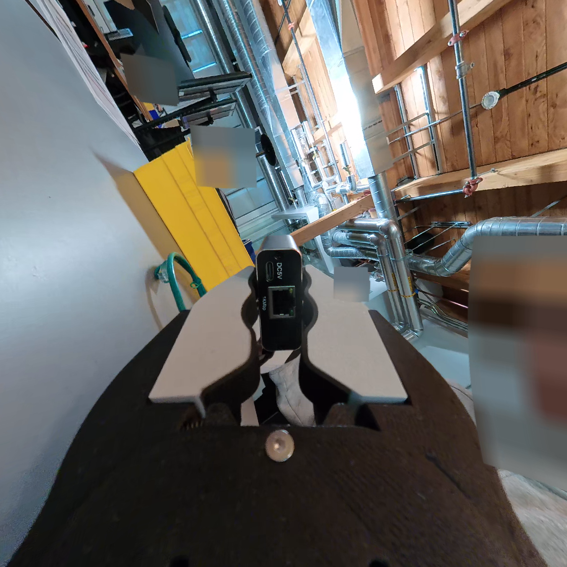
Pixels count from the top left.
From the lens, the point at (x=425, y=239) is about 3300 millimeters away.
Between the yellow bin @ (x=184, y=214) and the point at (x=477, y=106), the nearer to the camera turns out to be the yellow bin @ (x=184, y=214).
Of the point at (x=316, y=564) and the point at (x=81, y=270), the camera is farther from the point at (x=81, y=270).
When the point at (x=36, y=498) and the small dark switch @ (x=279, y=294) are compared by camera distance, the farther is the small dark switch @ (x=279, y=294).
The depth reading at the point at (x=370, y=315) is 90 millimeters.
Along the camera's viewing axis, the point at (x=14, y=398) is 69 millimeters out.
